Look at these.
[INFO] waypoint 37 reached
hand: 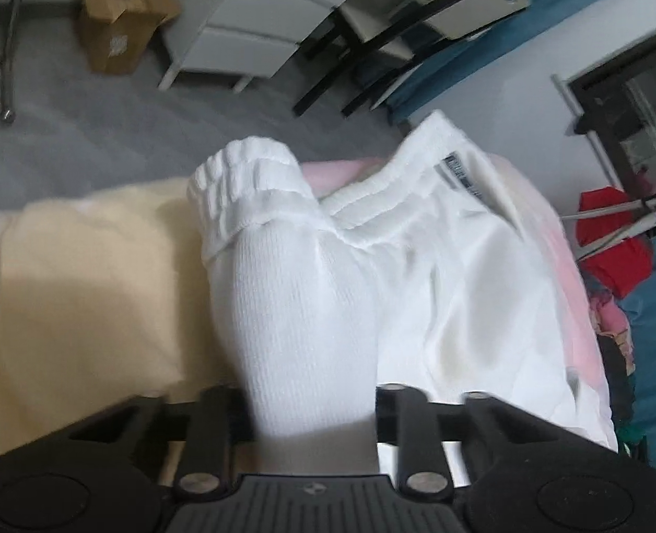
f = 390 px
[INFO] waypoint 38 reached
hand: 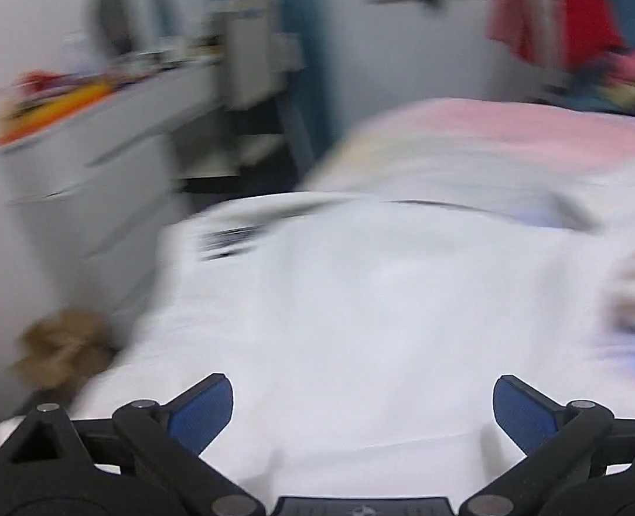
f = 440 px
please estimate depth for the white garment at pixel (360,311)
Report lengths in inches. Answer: About 12.6 inches.
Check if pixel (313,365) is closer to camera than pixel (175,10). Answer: Yes.
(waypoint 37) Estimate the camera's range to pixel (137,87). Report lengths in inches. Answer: About 42.4 inches.
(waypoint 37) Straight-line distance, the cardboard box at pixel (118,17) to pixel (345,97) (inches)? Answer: About 48.6 inches.
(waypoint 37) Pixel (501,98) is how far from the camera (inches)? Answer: About 68.5 inches.
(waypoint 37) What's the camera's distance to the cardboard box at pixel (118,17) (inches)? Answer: About 32.6 inches.
